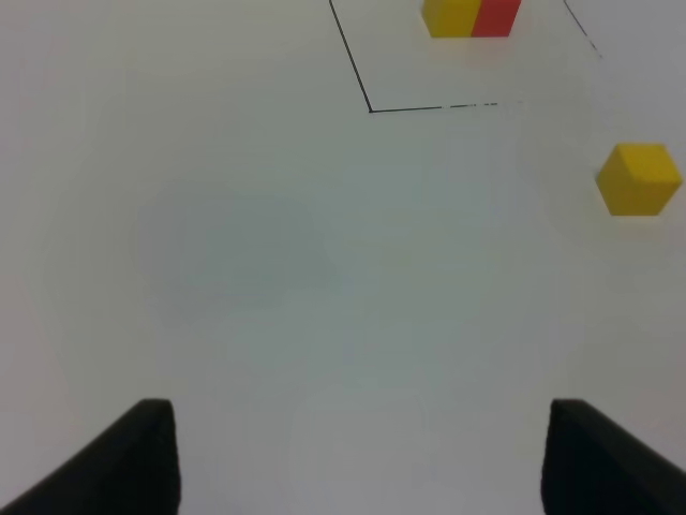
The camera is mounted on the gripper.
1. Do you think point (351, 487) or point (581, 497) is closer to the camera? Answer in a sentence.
The nearer one is point (581, 497).
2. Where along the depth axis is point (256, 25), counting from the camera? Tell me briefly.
Looks like 0.561 m.
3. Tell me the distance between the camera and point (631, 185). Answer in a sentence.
The camera is 0.450 m from point (631, 185).
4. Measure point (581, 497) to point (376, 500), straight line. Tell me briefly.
Roughly 0.255 m.
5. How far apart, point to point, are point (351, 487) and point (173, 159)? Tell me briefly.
About 0.255 m apart.
